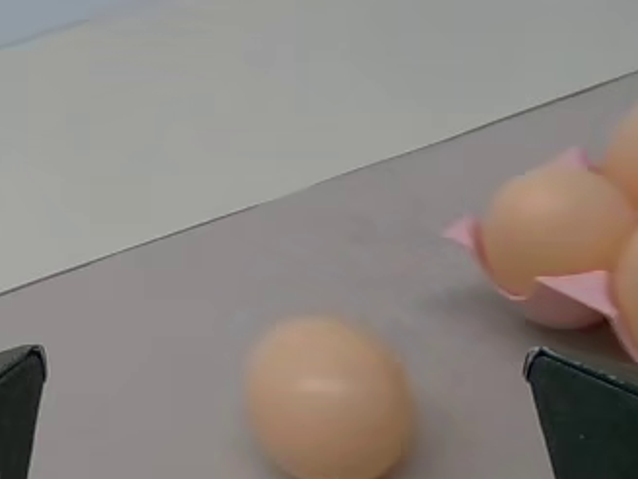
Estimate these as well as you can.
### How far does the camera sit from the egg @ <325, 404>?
17.5 centimeters

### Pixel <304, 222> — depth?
30.4 centimeters

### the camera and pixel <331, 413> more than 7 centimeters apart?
yes

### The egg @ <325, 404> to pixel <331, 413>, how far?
0.3 centimeters

